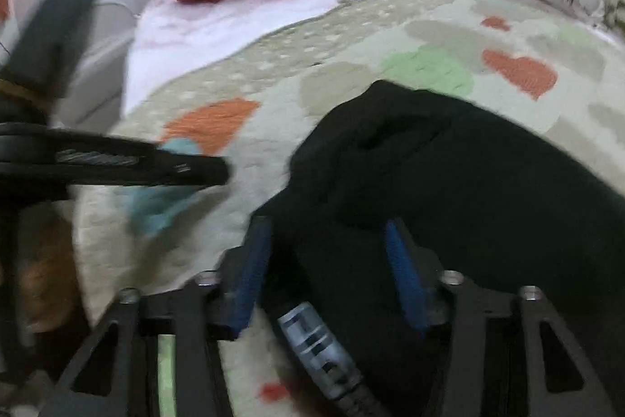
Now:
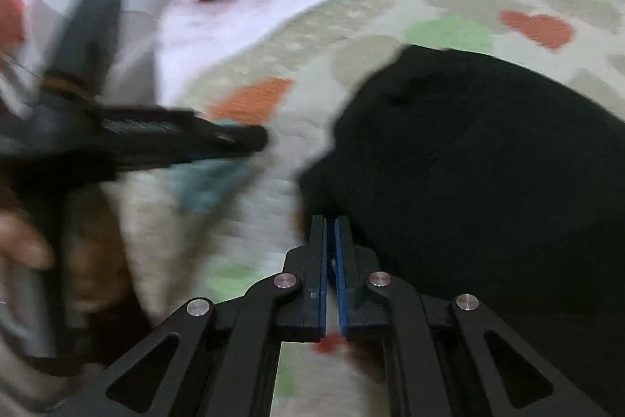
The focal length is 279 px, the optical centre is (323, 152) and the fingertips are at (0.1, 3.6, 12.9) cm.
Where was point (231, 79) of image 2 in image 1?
[196, 93]
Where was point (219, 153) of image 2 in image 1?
[170, 180]
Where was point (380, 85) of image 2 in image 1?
[348, 122]
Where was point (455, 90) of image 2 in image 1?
[423, 137]
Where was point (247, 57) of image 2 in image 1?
[216, 72]
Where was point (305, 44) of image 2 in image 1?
[277, 64]
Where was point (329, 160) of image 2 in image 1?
[285, 193]
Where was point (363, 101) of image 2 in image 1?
[329, 138]
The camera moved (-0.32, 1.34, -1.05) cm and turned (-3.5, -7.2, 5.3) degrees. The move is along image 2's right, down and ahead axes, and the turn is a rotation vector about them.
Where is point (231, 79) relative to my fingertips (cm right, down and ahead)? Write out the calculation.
In image 1: (196, 93)
Lens distortion: too large to triangulate
Estimated depth ≈ 29.3 cm
Right of the camera ≈ -10.3 cm
Down from the camera ≈ -8.2 cm
From the fingertips = (right, down, depth) − fingertips = (-10.3, -8.2, 29.3) − (0.1, 3.6, 12.9) = (-10.4, -11.8, 16.4) cm
If I closed now, would that point be between the fingertips? no
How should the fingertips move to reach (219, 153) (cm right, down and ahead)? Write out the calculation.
In image 1: (170, 180)
Lens distortion: too large to triangulate
Estimated depth ≈ 16.4 cm
Right of the camera ≈ -6.5 cm
Down from the camera ≈ 0.1 cm
From the fingertips = (right, down, depth) − fingertips = (-6.5, 0.1, 16.4) − (0.1, 3.6, 12.9) = (-6.6, -3.5, 3.5) cm
If I closed now, would that point be between the fingertips? no
